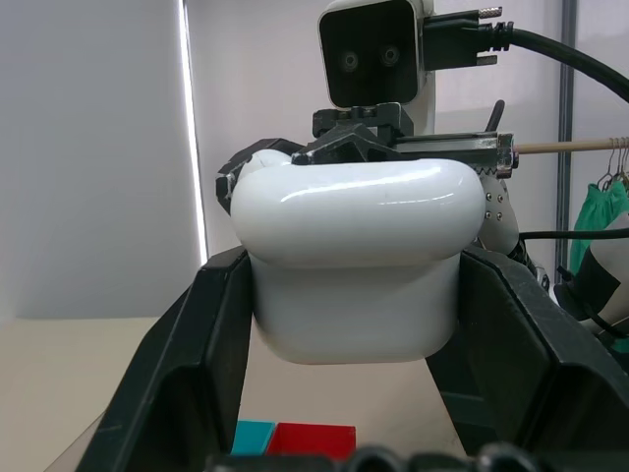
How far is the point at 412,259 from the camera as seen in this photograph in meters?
0.078

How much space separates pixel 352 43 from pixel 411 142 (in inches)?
2.30

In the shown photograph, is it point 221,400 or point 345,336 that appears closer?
point 221,400

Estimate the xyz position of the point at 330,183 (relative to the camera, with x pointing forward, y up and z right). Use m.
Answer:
(0.076, 0.011, 0.003)

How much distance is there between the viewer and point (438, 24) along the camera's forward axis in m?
0.156

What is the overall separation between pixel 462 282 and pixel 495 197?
0.629 ft

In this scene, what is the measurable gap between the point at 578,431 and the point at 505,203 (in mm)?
228

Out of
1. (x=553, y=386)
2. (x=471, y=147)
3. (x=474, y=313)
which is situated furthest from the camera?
(x=471, y=147)

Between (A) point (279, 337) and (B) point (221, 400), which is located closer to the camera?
(B) point (221, 400)

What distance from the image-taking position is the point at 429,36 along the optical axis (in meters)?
0.160

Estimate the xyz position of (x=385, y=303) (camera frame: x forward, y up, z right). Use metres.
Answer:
(0.088, -0.015, 0.016)

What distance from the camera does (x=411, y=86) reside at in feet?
0.554

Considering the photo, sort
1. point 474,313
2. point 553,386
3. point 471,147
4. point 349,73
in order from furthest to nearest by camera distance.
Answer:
point 349,73 > point 471,147 > point 474,313 > point 553,386

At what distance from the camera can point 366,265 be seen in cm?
8.1

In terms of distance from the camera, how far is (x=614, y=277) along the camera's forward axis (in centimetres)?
29.5

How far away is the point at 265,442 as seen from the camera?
0.322 m

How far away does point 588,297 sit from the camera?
0.313 metres

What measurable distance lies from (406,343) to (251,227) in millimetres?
45

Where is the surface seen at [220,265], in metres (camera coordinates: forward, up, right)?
(0.085, -0.006, -0.021)

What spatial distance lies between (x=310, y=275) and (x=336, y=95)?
0.397 ft

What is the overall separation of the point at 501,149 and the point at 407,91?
0.209ft

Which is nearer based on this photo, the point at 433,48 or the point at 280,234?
the point at 280,234

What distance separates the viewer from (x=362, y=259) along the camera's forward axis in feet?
0.256
